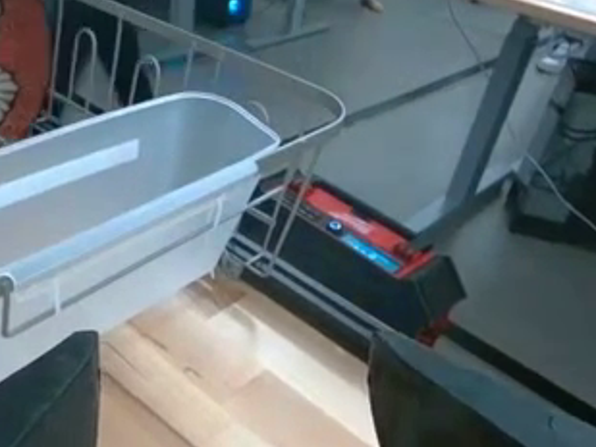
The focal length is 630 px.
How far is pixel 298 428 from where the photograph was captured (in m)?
0.357

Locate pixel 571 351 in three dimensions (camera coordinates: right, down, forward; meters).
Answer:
(0.705, 0.339, 1.762)

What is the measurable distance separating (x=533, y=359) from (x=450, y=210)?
599 mm

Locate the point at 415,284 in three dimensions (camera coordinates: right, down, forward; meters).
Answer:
(0.215, 0.116, 1.234)

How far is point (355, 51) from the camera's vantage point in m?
3.465

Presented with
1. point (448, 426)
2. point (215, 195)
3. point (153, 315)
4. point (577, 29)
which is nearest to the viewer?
point (448, 426)

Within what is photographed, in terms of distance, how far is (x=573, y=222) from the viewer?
2157 millimetres

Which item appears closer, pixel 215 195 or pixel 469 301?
pixel 215 195

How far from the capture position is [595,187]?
82.61 inches

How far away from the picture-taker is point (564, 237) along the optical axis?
7.182ft

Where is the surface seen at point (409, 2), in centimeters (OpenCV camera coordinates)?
(71.4, -145.6, 437.5)

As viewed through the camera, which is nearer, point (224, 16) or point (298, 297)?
point (298, 297)

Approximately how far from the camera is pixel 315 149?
379mm

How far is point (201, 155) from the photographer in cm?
34.5

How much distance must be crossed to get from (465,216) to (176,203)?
2.069 m

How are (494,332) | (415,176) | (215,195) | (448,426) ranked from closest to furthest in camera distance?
(448,426), (215,195), (494,332), (415,176)

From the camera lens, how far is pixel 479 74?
3431 mm

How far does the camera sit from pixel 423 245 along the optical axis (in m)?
1.344

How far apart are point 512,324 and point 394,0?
3104 millimetres

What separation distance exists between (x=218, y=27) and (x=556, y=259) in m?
2.105

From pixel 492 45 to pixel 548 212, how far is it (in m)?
1.991

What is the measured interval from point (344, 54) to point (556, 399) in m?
2.244

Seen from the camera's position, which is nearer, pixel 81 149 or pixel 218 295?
pixel 81 149
